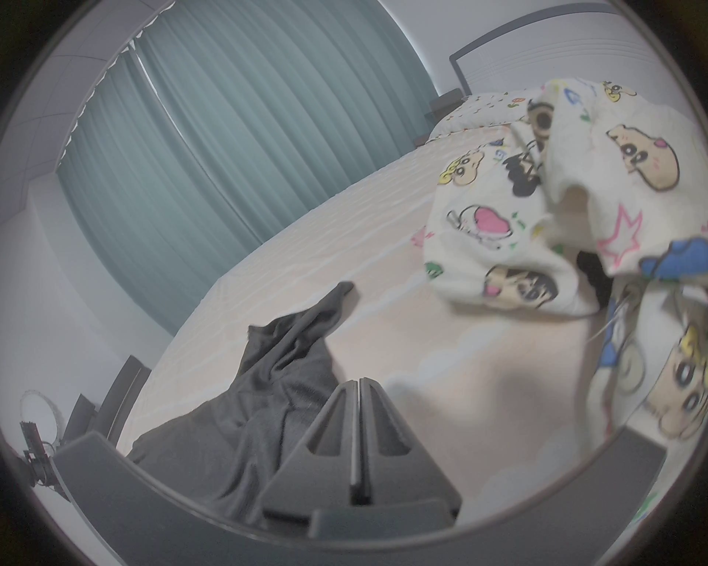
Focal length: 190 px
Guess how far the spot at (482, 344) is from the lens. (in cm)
9.6 cm.
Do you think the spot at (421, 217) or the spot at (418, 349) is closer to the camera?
The spot at (418, 349).
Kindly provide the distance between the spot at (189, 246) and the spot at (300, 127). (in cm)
123.3 cm.
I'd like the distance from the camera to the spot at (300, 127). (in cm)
98.3 cm.
